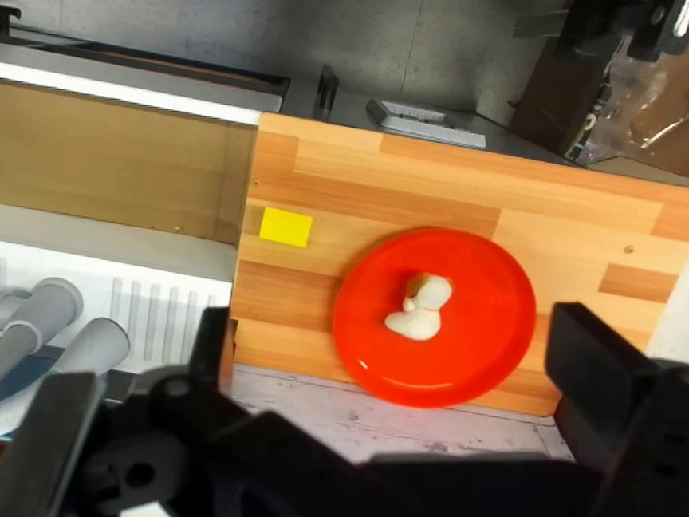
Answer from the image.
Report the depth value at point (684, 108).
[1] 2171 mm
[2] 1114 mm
[2] 1114 mm
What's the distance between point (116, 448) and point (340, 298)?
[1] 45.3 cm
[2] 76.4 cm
[1] 45.3 cm
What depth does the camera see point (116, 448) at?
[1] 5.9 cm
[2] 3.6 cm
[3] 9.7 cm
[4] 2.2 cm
[3] 9.7 cm
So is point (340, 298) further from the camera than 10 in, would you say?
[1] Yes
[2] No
[1] Yes
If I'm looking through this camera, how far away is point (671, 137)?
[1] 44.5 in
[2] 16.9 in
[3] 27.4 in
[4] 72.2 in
[1] 44.5 in
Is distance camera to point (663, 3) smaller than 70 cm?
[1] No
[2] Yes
[2] Yes
